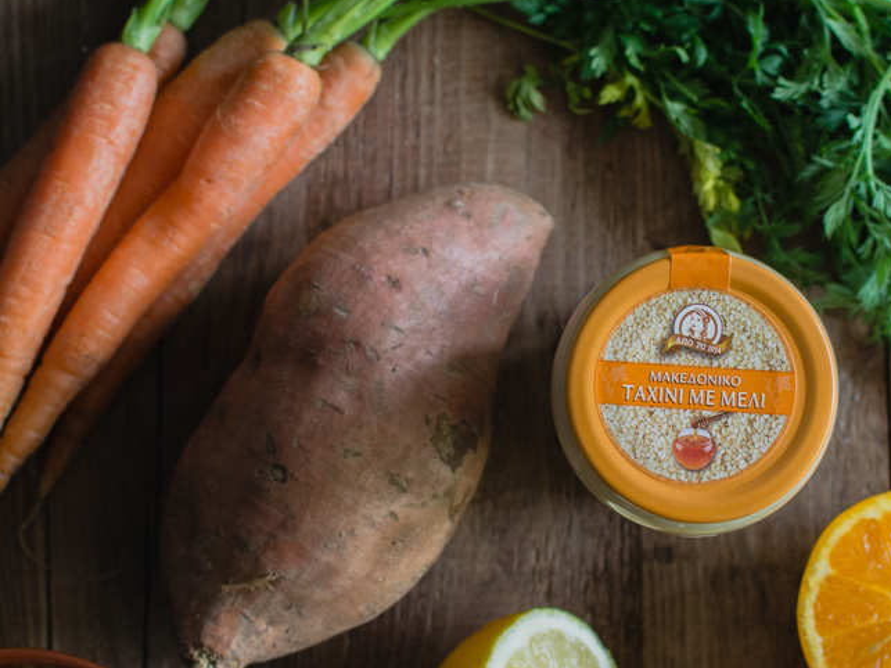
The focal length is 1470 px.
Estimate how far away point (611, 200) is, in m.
0.460
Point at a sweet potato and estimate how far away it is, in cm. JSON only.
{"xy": [348, 426], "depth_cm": 40.7}
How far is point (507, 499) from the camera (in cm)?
45.2
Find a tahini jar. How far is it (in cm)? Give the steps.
Location: (694, 390)
Endpoints: (658, 527), (732, 254)
Span in the image = sqrt((732 - 658)^2 + (527 - 254)^2) = 283 px
Real span ≈ 7.7 cm
Depth = focal length * real span / span in the image = 1470 * 7.7 / 283 = 40.0 cm
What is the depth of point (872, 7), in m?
0.440
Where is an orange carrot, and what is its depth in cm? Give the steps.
Location: (168, 306)
Endpoints: (39, 494), (372, 57)
Span in the image = sqrt((372 - 39)^2 + (494 - 57)^2) = 549 px
Real span ≈ 16.4 cm
Depth = focal length * real span / span in the image = 1470 * 16.4 / 549 = 43.9 cm
